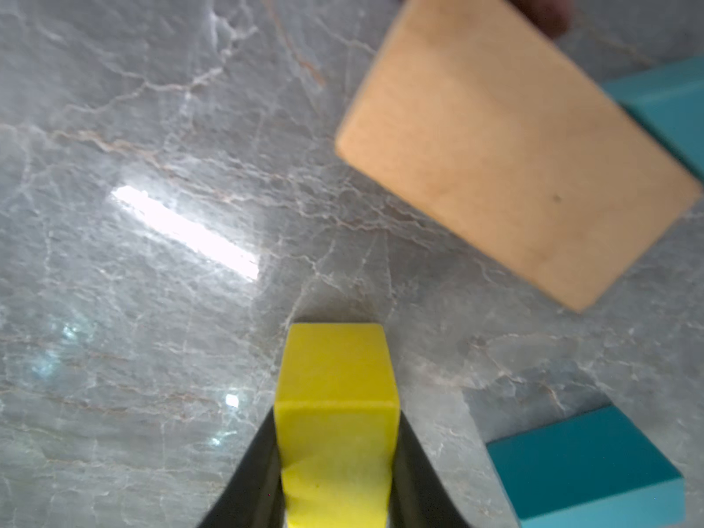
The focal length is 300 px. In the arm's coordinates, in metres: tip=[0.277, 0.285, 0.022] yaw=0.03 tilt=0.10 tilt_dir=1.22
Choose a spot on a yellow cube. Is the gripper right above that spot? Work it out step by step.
Yellow cube: at (337, 408)
Where the gripper would land: (334, 426)
Gap right in the image ≈ 0.000 m
Gap up in the image ≈ 0.027 m
Image right, in the arm's axes = (cos(yaw), sin(yaw)) = (cos(0.03), sin(0.03)) = (1.000, 0.030)
Image up, in the arm's axes = (-sin(yaw), cos(yaw)) = (-0.030, 1.000)
Move = gap right · image right + gap up · image up = 0.000 · (1.000, 0.030) + 0.027 · (-0.030, 1.000) = (-0.001, 0.027) m
Target = tip + move = (0.277, 0.285) + (-0.001, 0.027) = (0.276, 0.312) m
Distance to move = √((-0.001)² + 0.027²) = 0.027 m
Lined up (within 0.02 m)? 0.027 ≥ 0.02, so no
